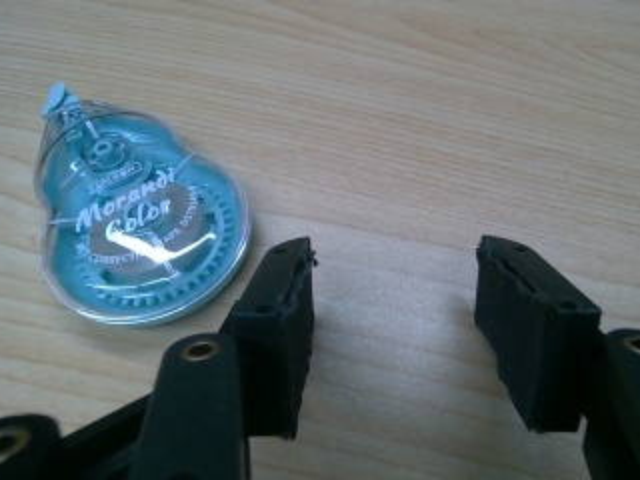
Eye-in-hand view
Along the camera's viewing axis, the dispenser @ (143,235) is 11.4 cm out.
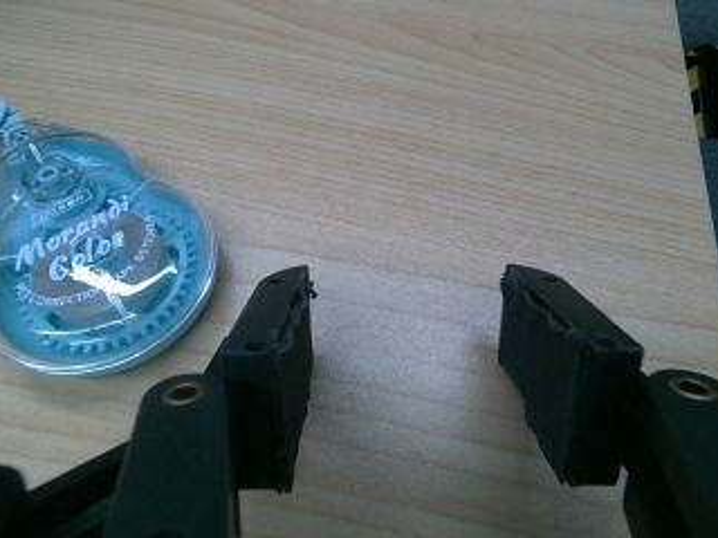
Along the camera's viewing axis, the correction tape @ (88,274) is 10.9 cm out.
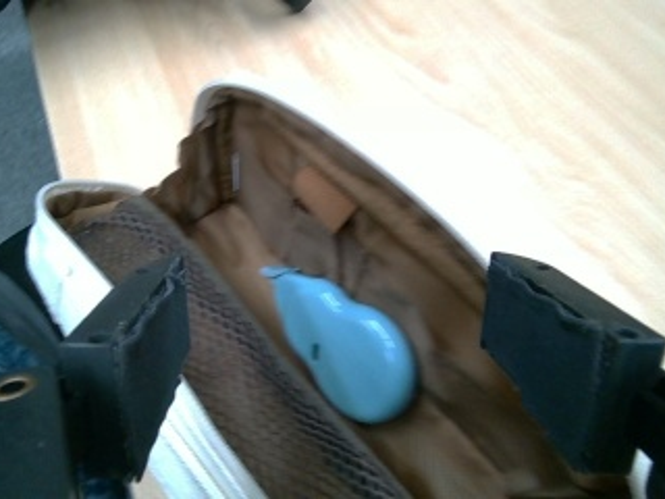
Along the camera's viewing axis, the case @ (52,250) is 14.5 cm out.
